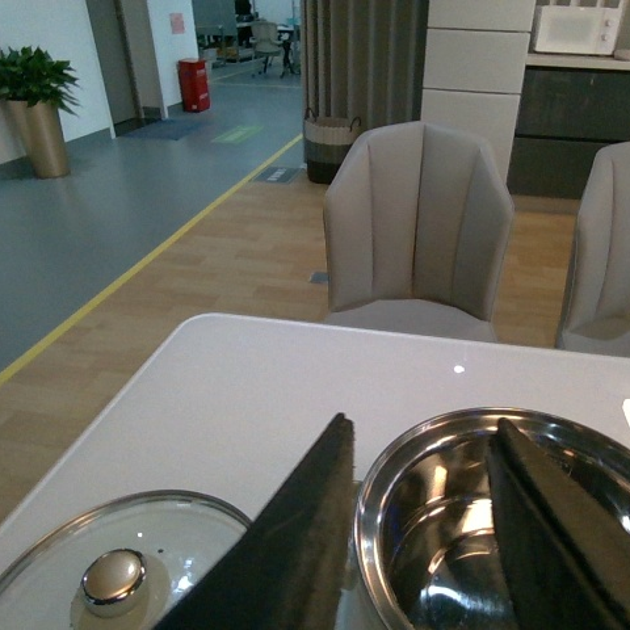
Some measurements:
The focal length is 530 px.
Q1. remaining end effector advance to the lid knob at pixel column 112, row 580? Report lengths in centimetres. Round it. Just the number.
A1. 15

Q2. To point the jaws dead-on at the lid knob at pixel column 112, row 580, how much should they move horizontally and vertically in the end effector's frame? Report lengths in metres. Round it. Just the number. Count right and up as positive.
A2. [-0.19, -0.27]

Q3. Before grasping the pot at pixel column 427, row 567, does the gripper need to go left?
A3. No

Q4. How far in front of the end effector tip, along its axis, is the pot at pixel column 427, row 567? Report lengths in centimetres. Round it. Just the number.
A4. 19

